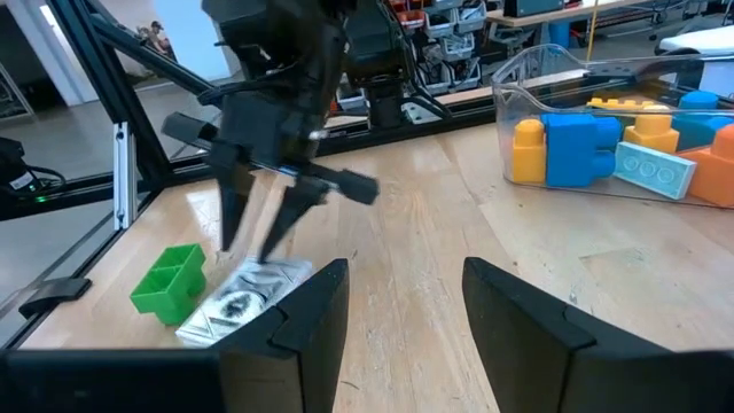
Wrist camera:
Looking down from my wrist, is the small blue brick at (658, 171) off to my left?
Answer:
No
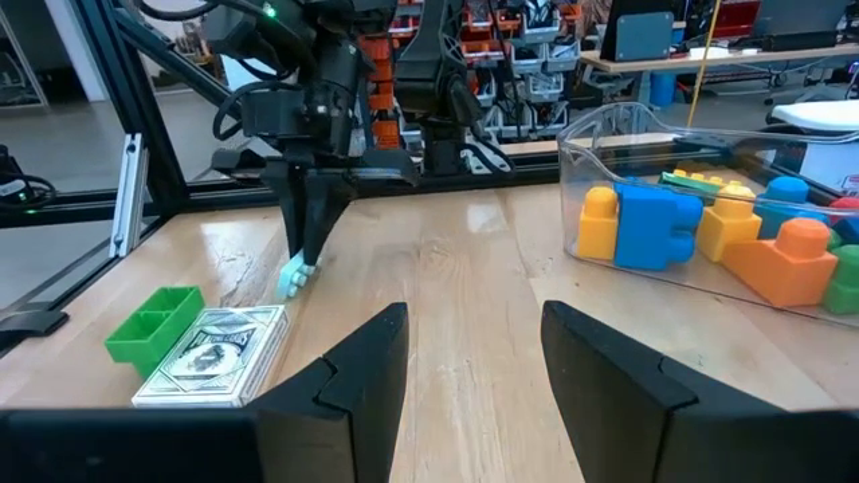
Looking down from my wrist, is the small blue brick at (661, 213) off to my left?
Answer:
No
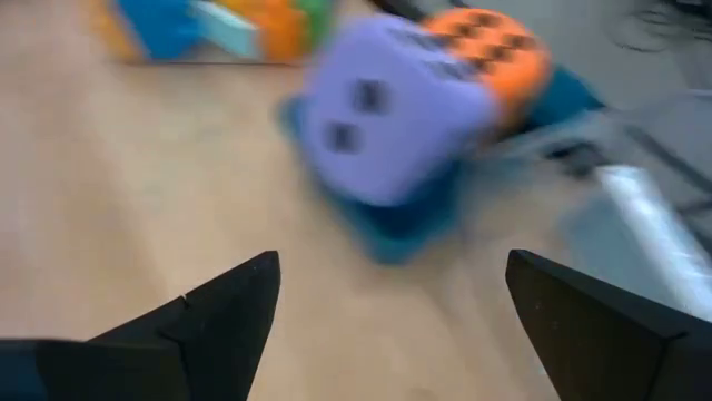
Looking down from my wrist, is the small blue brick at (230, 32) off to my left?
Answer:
Yes
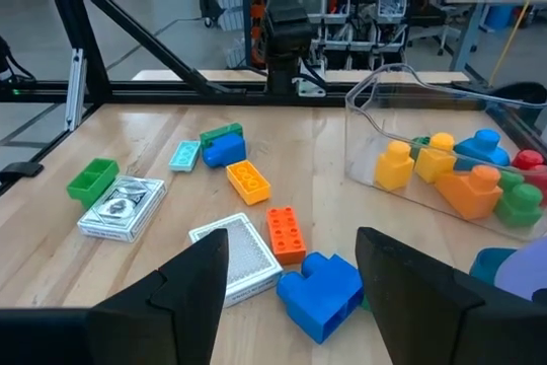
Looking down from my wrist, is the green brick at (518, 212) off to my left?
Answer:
No
